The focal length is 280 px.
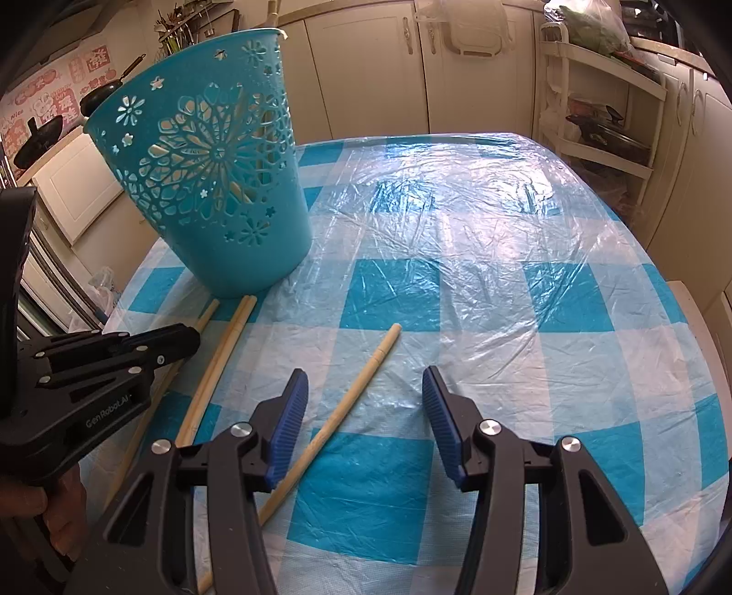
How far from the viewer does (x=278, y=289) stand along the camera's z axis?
0.181 m

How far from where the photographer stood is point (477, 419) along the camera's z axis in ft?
0.267

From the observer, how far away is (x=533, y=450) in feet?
0.221

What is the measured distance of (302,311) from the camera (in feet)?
0.545

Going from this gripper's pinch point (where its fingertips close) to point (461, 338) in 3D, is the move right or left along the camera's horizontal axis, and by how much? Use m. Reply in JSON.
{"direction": "right", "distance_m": 0.048}

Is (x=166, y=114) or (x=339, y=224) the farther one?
(x=339, y=224)

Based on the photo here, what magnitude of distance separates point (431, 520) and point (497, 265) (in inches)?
5.81

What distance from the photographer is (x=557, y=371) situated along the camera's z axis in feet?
0.372

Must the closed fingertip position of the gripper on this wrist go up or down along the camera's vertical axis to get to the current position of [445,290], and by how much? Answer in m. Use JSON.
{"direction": "up", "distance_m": 0.046}

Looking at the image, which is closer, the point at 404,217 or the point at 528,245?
the point at 528,245

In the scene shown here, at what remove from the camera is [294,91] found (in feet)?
2.600

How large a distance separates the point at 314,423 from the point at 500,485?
0.296 ft

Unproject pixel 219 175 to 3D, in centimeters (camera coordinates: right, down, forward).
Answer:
(-7.3, -6.6, 11.7)

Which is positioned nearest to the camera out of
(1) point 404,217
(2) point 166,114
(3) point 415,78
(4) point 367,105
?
(2) point 166,114

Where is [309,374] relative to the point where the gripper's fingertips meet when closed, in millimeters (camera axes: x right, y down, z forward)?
(-30, -2, 10)

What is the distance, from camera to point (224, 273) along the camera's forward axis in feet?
0.539

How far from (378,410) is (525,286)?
0.112 m

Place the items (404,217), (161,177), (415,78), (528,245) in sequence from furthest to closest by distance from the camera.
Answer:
(415,78) → (404,217) → (528,245) → (161,177)

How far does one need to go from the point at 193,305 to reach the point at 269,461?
0.167 m

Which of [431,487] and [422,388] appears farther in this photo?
[422,388]

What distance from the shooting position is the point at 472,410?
86 mm

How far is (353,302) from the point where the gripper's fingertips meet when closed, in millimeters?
53

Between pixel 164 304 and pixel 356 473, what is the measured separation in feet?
0.670

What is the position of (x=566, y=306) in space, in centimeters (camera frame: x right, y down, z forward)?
(11.8, 0.0, 13.5)

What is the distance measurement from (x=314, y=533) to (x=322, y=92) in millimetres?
1114

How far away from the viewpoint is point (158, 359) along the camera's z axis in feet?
0.393

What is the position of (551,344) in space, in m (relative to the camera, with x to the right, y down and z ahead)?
(0.097, 0.020, 0.123)
